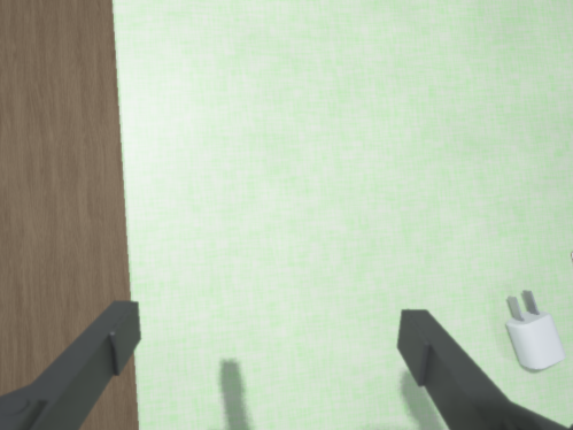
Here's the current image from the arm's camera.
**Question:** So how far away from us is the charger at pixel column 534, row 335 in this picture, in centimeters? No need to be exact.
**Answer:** 26 cm

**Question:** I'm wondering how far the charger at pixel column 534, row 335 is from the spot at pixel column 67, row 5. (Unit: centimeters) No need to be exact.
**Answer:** 124 cm

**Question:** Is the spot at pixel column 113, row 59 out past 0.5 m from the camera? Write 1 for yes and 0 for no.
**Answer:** 1

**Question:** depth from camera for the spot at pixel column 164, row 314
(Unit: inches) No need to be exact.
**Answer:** 9 in

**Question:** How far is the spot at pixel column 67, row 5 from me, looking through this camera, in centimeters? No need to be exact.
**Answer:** 98 cm

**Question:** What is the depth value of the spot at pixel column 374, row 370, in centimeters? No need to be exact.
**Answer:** 25 cm

